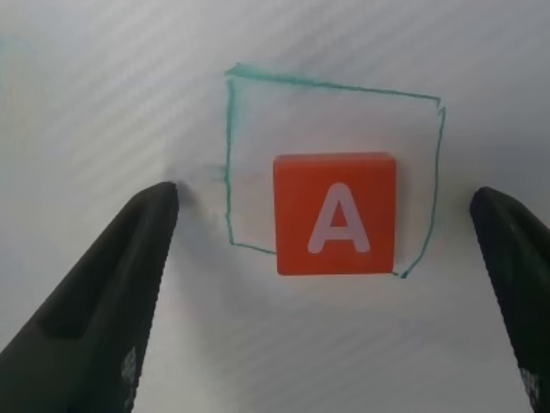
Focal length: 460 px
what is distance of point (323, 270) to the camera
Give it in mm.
Approximately 115mm.
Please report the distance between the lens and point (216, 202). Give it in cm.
It's 12.7cm away.
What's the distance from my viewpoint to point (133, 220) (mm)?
Roughly 108mm.
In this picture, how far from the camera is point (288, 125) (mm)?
121mm from the camera.
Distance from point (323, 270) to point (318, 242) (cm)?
That's roughly 0.8cm.
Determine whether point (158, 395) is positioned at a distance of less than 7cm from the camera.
nope
